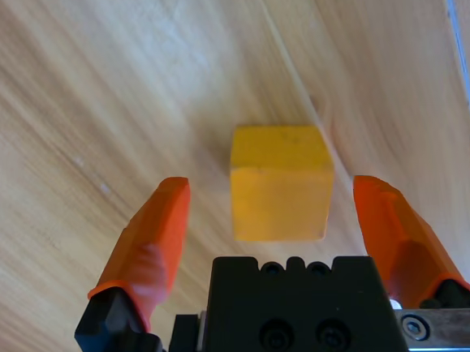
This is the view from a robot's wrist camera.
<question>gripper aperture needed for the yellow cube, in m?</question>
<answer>0.039</answer>
